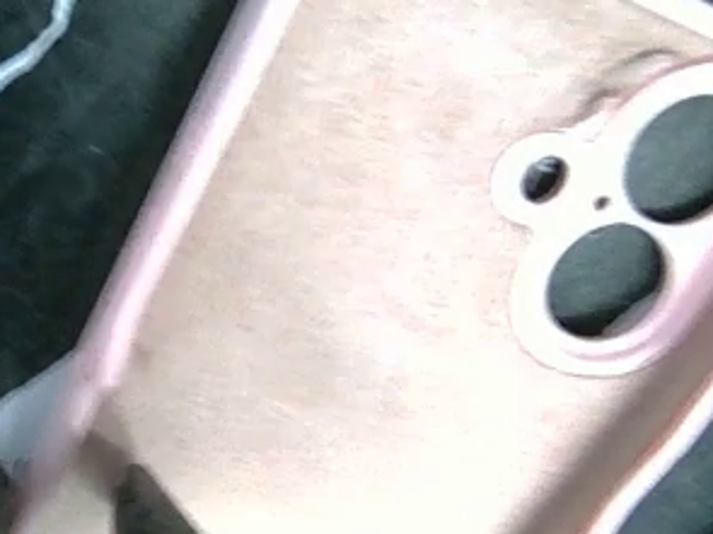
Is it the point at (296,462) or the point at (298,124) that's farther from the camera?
The point at (296,462).
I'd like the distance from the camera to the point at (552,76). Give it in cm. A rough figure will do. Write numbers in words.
Thirteen centimetres.
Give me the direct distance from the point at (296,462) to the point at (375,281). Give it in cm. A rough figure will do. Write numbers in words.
Three centimetres.
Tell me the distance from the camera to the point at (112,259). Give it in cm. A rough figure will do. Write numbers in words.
Thirteen centimetres.
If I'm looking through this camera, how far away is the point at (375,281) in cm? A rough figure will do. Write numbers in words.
Fourteen centimetres.
